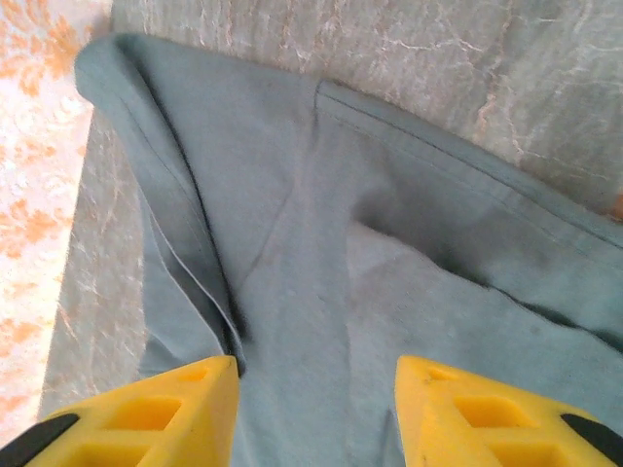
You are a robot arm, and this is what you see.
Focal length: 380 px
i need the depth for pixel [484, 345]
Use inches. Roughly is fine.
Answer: 6
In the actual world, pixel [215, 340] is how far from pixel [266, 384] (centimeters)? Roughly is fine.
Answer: 4
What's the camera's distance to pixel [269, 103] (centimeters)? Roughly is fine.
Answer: 18
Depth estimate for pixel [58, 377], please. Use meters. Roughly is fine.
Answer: 0.40
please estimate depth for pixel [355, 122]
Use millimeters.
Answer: 156
